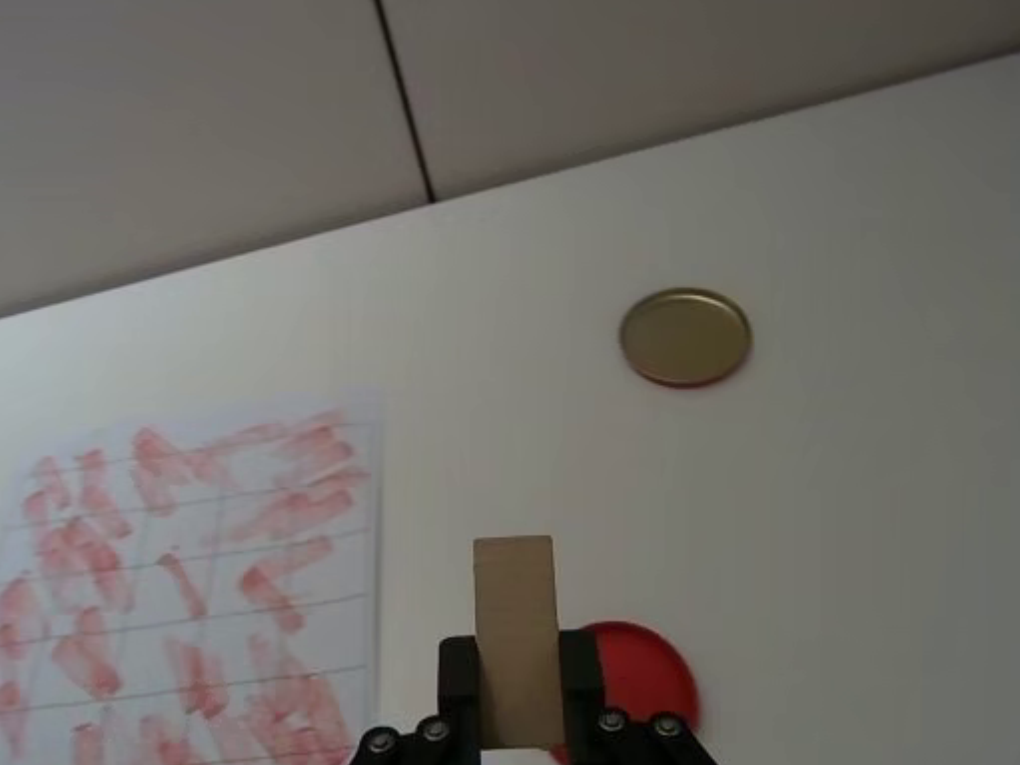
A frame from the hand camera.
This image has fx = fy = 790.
the stamp at (517, 634) maximum length: 44 mm
the brass disc at (687, 338) observed depth: 403 mm
the brass disc at (687, 338) physical width: 67 mm
the stamp at (517, 634) width estimate: 17 mm
the stamp at (517, 634) depth: 168 mm
